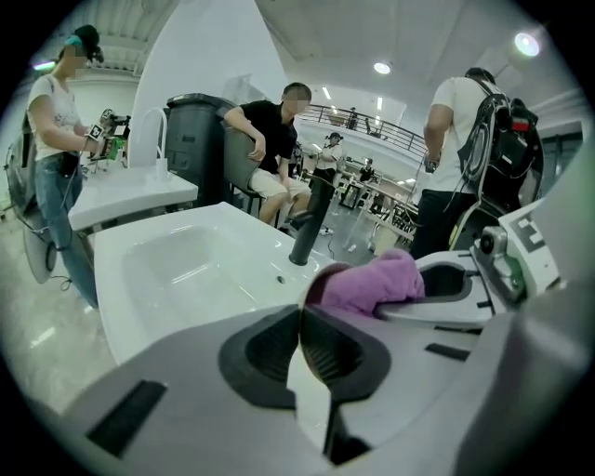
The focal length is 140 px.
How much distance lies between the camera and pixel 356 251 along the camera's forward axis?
1589 mm

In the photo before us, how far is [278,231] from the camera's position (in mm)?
379

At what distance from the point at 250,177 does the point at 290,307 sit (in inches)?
33.91

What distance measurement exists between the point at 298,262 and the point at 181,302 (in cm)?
27.5

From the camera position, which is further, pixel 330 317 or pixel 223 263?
pixel 223 263

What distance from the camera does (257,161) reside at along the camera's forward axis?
0.75 metres

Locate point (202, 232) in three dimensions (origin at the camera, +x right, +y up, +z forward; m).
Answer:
(-0.239, 0.003, 0.308)

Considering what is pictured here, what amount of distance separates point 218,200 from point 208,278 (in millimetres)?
914

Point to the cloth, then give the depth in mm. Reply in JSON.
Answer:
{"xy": [373, 282], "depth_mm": 100}

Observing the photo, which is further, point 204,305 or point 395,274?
point 204,305

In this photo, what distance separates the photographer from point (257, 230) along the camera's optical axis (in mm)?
367

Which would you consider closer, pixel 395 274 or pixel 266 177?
pixel 395 274

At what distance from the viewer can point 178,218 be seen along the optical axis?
0.30 metres

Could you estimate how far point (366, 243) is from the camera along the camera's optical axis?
1.84 meters

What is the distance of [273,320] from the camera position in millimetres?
78

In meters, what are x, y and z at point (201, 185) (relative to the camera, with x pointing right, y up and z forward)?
(-0.679, 0.341, 0.835)

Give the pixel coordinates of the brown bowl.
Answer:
[316,282]

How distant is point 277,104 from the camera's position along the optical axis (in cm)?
71.5

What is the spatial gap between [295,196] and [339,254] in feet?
2.58
